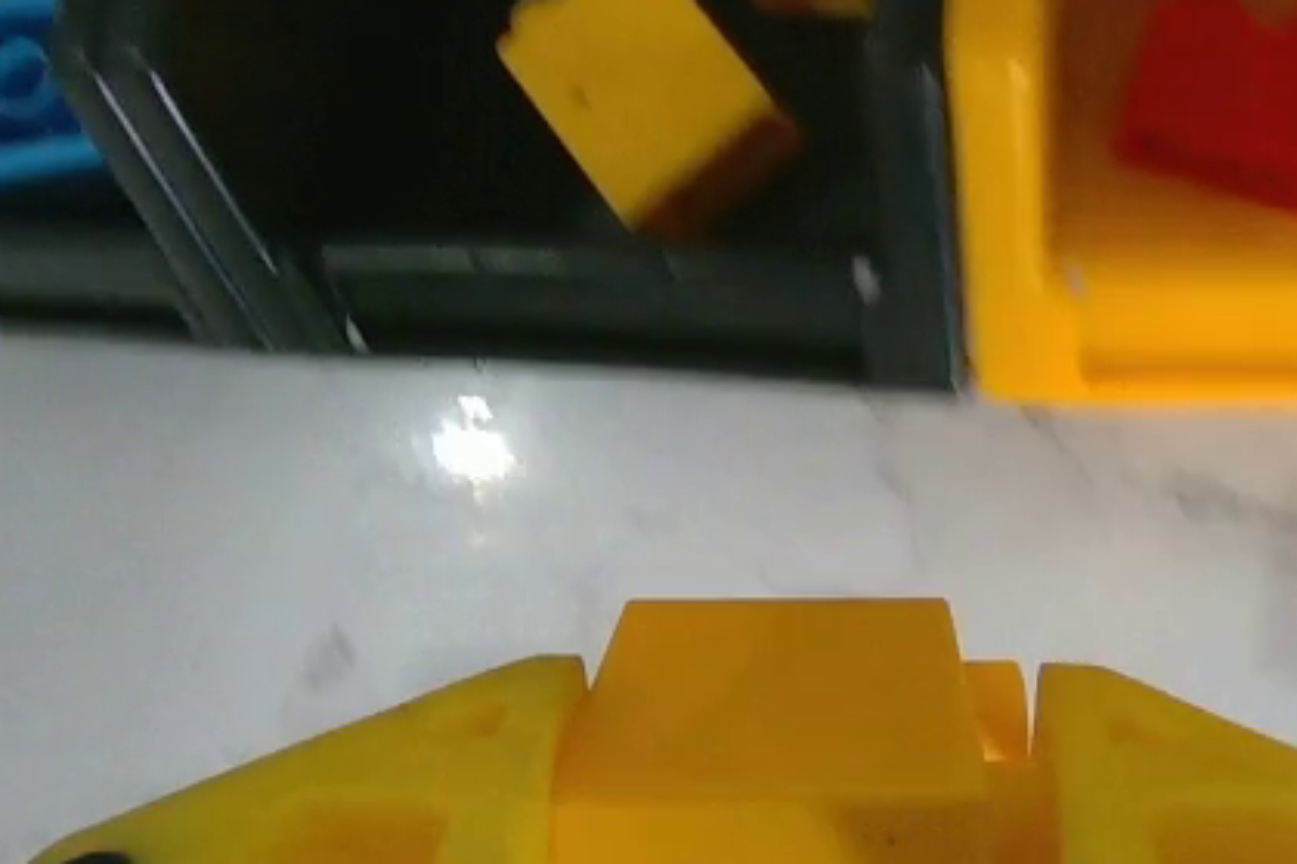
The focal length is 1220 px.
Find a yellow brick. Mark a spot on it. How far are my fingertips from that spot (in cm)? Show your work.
Where the fingertips would meet: at (802, 737), depth ≈ 9.3 cm
Yellow brick: at (772, 707), depth ≈ 8.9 cm
Ahead = object depth - fingertip depth = 8.9 - 9.3 = -0.4 cm
Right of the fingertips ≈ -0.2 cm
Down from the fingertips ≈ -0.4 cm
Total distance = √(ahead² + right² + down²) = √((-0.4)² + (-0.2)² + (-0.4)²) = 0.6 cm
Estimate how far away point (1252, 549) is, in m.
0.202
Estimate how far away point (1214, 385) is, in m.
0.173
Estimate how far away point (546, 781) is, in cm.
7.2
